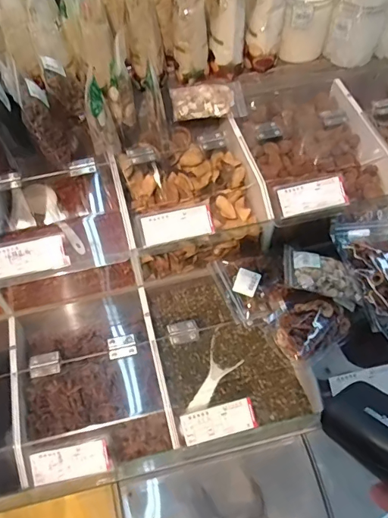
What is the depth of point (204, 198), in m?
0.62
